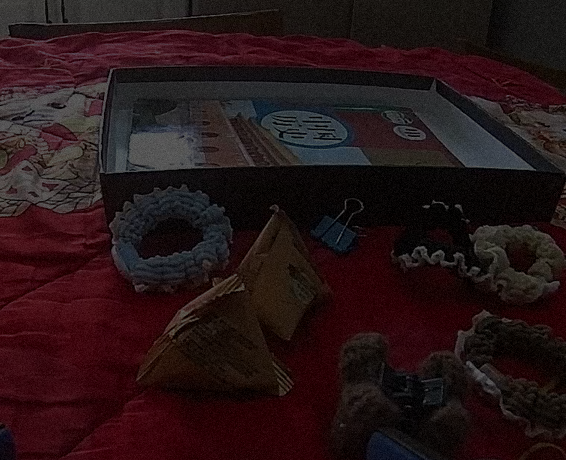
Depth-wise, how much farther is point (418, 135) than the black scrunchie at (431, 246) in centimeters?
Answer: Approx. 19.4 centimeters.
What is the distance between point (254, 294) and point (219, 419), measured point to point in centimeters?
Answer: Approx. 6.1 centimeters.
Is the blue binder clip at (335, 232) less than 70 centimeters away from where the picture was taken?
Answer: Yes.
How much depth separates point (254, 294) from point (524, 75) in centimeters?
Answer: Approx. 51.6 centimeters.
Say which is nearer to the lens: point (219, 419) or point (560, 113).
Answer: Point (219, 419).
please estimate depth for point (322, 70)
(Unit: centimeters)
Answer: Approx. 51.3 centimeters.
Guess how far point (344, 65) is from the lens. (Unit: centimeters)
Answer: Approx. 69.1 centimeters.
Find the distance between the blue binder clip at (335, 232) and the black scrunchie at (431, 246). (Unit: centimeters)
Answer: Approx. 6.2 centimeters.
